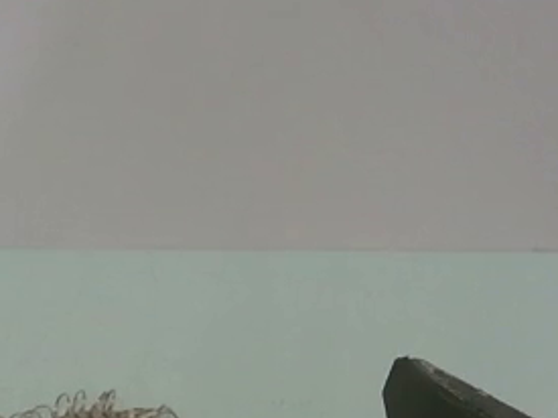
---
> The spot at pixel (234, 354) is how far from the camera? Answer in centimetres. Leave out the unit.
66.3
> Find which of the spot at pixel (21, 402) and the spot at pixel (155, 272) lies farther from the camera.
spot at pixel (155, 272)
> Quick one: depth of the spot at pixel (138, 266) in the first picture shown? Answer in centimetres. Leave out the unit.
78.3
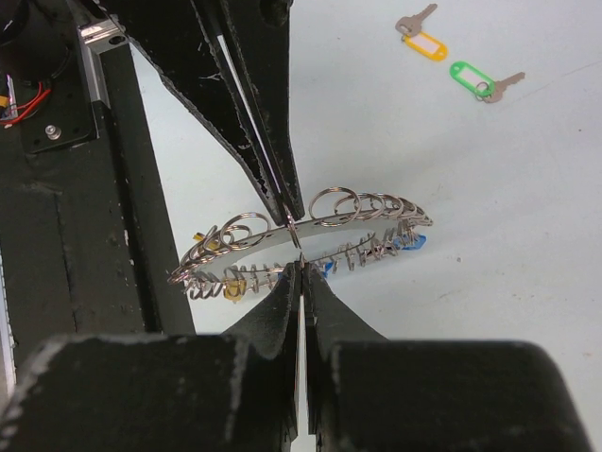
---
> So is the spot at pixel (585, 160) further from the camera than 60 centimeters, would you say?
No.
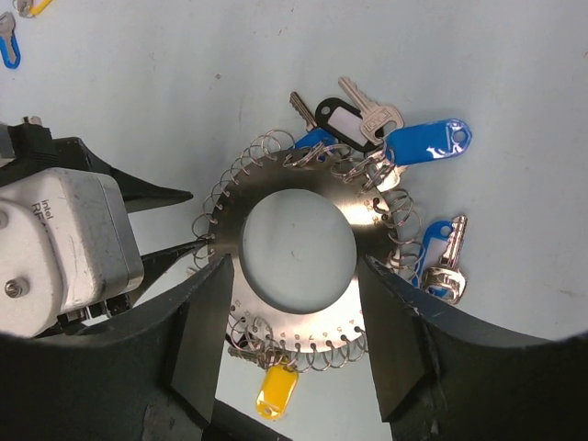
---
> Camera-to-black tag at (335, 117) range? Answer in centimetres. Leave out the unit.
23.7
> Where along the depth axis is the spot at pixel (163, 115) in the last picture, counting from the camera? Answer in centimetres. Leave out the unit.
29.5
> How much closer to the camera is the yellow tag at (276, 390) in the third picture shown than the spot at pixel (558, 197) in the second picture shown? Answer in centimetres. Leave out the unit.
8.7
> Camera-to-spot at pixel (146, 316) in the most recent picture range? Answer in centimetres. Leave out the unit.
8.5
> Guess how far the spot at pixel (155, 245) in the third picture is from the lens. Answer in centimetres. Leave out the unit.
30.7
